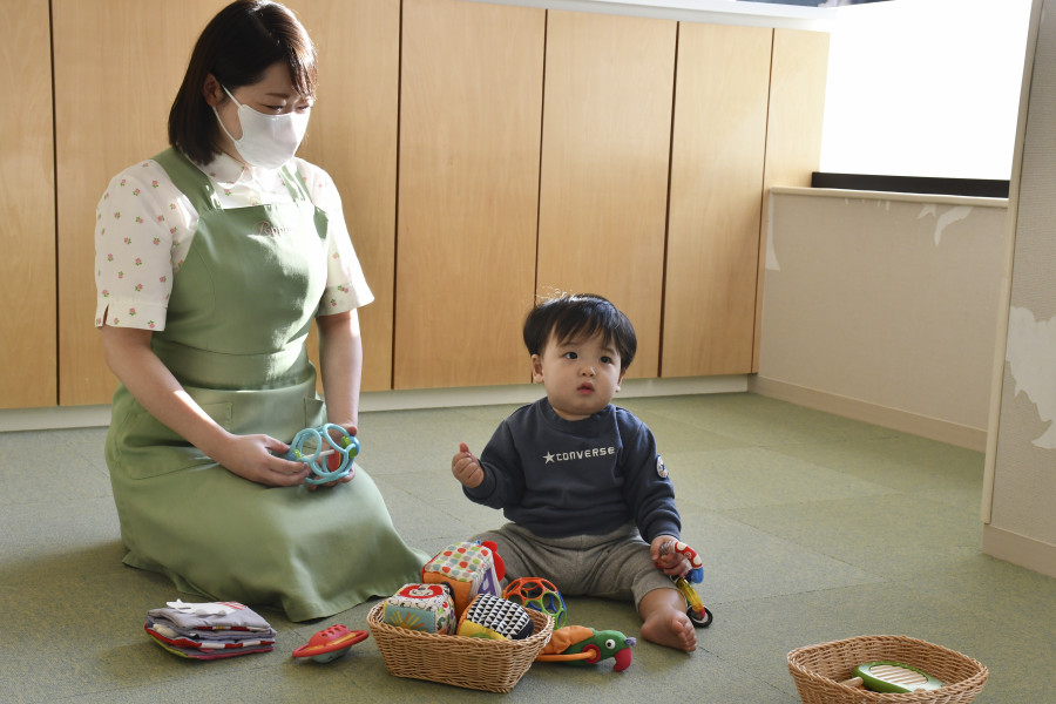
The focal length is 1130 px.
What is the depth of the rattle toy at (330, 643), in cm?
169.2
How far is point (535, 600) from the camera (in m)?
1.871
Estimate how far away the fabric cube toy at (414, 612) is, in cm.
165.5
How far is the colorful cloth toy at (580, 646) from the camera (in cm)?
172.4
